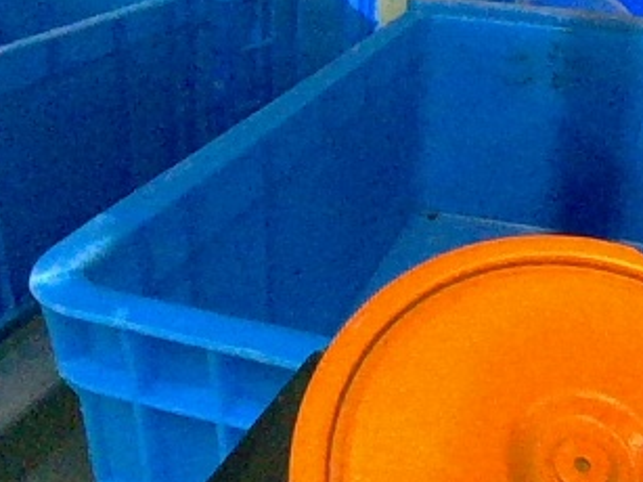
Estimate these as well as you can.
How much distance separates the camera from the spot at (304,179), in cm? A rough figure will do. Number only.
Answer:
43
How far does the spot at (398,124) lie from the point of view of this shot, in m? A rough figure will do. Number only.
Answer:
0.58
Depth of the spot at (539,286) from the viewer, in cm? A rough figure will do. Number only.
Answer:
7
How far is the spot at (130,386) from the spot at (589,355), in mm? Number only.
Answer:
207
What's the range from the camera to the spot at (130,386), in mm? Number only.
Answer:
257
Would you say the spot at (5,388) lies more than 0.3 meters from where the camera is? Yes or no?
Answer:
yes
